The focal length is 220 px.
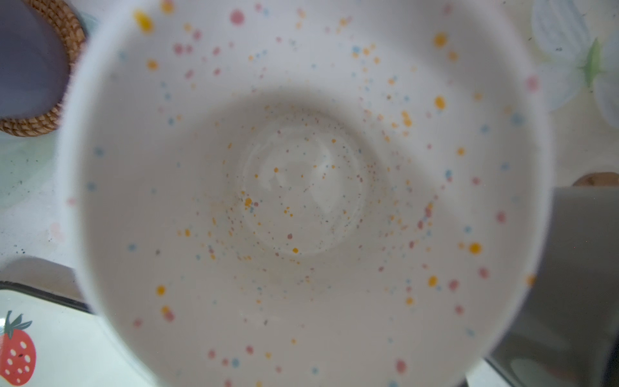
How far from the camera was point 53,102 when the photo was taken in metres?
0.163

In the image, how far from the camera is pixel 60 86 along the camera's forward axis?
161mm

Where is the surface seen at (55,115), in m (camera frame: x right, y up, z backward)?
(-0.192, 0.066, -0.169)

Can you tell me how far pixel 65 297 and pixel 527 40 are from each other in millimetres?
392

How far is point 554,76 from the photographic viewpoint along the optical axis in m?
0.157

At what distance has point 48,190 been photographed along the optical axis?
0.592ft

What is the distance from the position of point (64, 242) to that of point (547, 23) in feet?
1.326

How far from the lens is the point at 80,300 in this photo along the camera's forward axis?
17.2cm

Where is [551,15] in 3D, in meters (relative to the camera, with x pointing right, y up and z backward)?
(0.174, 0.125, -0.153)

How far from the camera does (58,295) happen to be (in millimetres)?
172

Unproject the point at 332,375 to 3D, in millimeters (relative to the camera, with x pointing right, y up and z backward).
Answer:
(9, -46, -62)

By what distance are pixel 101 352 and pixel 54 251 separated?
9.0 cm

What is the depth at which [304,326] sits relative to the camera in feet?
0.272

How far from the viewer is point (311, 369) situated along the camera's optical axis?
6.5 cm

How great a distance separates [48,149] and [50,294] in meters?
0.109

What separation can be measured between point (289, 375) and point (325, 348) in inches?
0.55

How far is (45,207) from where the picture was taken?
0.597 ft
